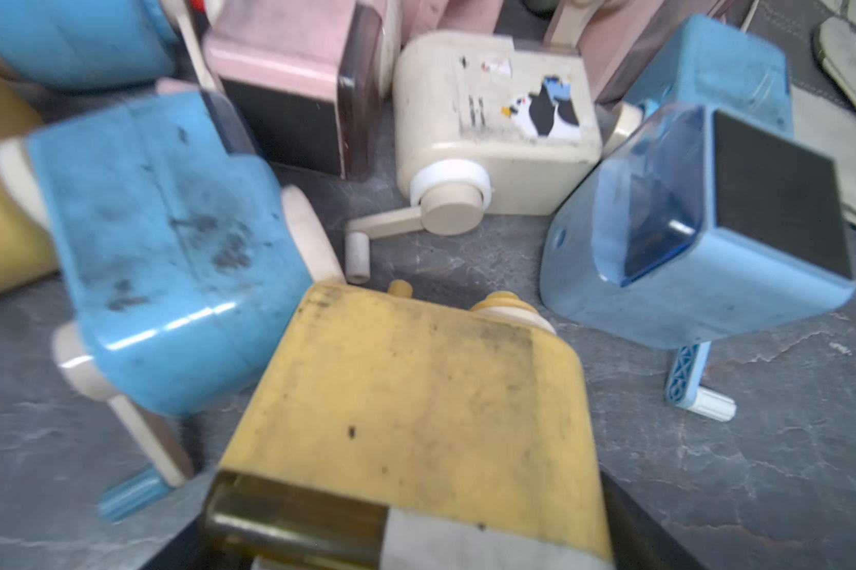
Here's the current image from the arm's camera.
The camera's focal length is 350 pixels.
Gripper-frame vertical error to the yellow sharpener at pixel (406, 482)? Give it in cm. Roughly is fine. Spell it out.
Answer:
Up by three centimetres.
